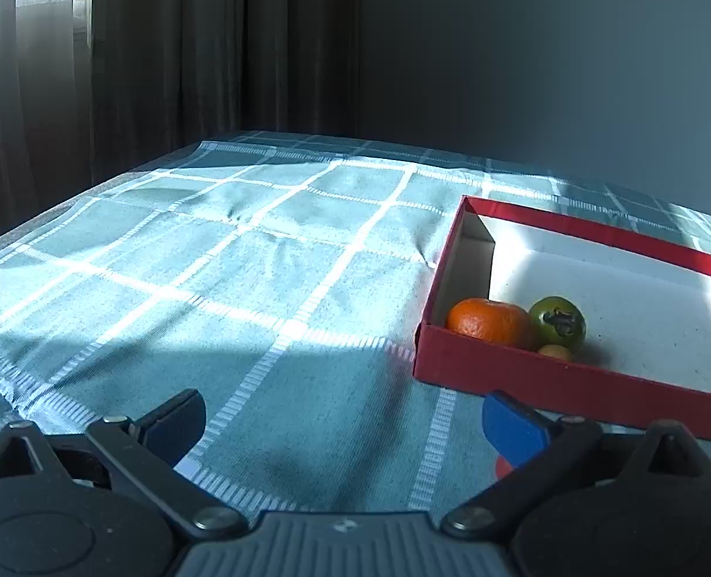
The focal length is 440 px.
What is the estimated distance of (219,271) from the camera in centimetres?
28.2

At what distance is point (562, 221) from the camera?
1.065 feet

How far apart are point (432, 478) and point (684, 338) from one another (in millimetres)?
221

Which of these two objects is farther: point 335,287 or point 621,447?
point 335,287

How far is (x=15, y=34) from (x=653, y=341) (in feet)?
3.083

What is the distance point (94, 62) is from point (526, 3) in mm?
1018

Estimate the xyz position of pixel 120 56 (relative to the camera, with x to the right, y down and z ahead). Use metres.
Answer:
(-0.464, -0.462, 0.684)

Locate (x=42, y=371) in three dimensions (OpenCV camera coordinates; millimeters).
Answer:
(-163, 43, 183)

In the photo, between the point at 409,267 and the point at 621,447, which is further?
the point at 409,267

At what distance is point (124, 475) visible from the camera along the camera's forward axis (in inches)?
2.72

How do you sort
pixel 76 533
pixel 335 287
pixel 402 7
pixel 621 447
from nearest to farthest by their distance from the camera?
pixel 76 533, pixel 621 447, pixel 335 287, pixel 402 7

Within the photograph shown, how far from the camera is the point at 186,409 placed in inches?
4.67

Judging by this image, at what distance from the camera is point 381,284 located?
0.280 meters

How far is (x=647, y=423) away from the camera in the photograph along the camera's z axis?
0.171 metres

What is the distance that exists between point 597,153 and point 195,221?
1.040 meters

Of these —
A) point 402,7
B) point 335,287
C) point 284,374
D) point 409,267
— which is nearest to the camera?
point 284,374

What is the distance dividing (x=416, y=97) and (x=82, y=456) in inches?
50.21

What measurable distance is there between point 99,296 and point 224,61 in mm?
729

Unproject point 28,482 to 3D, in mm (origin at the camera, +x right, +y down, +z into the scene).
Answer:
(-59, 35, 57)

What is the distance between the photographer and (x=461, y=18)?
1.008 meters

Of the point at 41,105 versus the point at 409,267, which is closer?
the point at 409,267

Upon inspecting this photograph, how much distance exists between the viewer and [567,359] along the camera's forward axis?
18.7 cm

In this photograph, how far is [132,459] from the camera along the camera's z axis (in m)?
0.074
